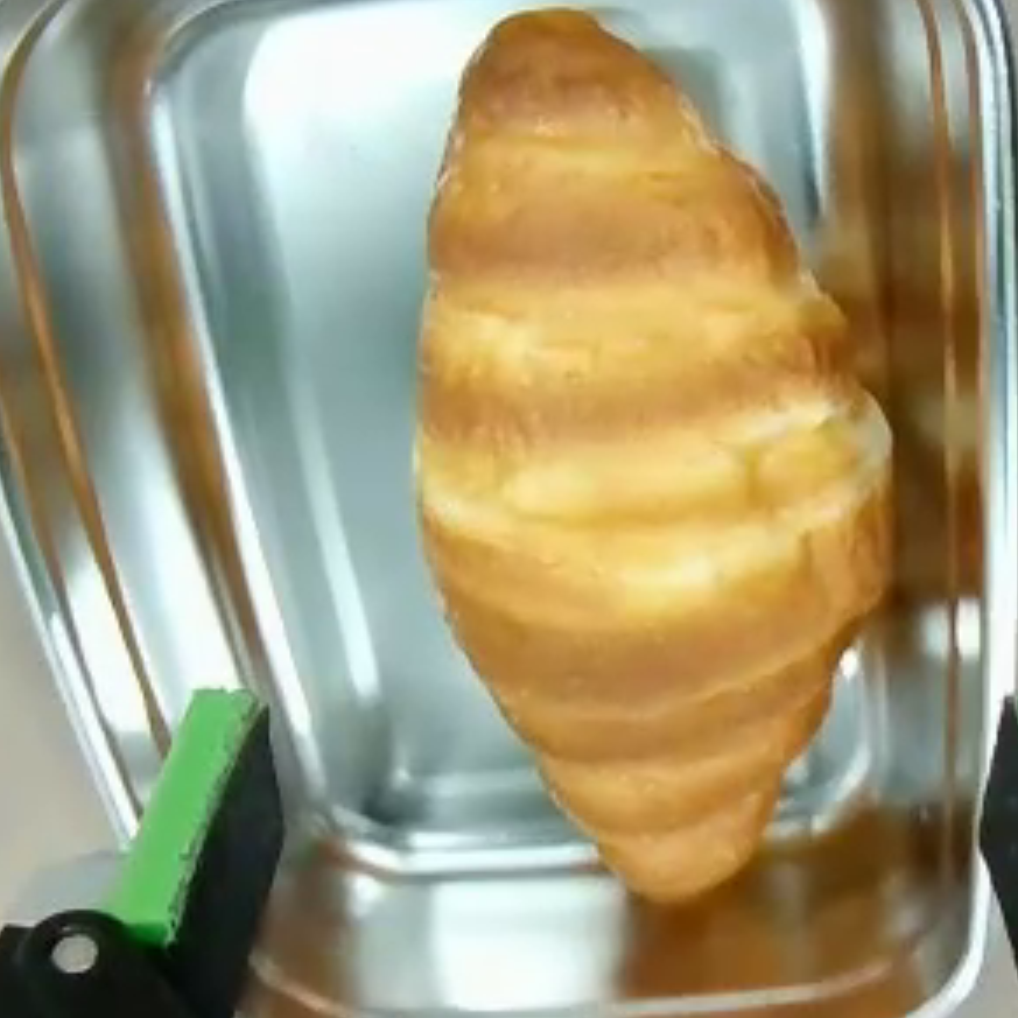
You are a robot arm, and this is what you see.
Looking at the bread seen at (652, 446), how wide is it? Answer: 6.3 centimeters
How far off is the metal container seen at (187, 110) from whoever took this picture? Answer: 18.3 centimeters
